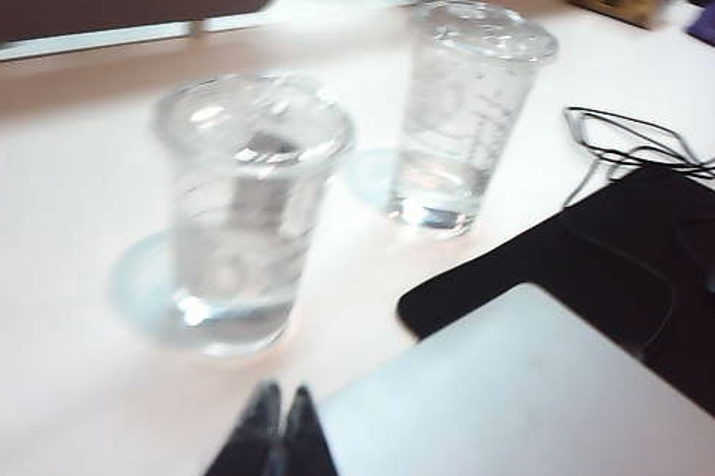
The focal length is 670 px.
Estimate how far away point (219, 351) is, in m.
0.36
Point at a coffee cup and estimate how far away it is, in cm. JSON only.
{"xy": [253, 208], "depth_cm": 30.7}
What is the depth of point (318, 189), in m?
0.33
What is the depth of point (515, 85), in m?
0.42
